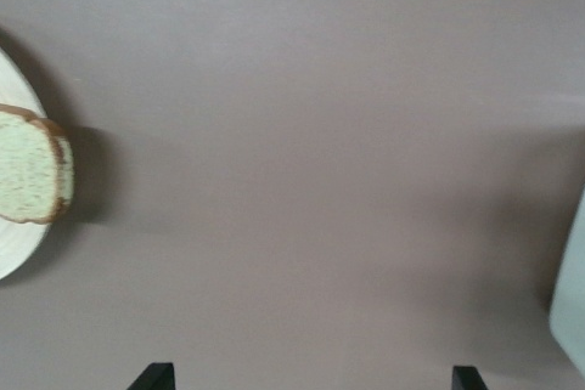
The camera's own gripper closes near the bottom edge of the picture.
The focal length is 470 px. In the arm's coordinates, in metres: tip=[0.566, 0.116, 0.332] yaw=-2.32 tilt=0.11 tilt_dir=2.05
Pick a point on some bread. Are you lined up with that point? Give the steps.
Bread: pixel (13, 154)
Where the gripper would land: (346, 191)
Gap right in the image ≈ -0.315 m
Gap up in the image ≈ 0.046 m
Image right, in the arm's axes = (cos(yaw), sin(yaw)) = (cos(-2.32), sin(-2.32)) = (-0.681, -0.732)
Image up, in the arm's axes = (-sin(yaw), cos(yaw)) = (0.732, -0.681)
Move = gap right · image right + gap up · image up = -0.315 · (-0.681, -0.732) + 0.046 · (0.732, -0.681) = (0.248, 0.199) m
New position = tip + move = (0.566, 0.116) + (0.248, 0.199) = (0.814, 0.315) m
Length of the move = √(0.248² + 0.199²) = 0.318 m
Lined up (within 0.02 m)? 0.318 ≥ 0.02, so no
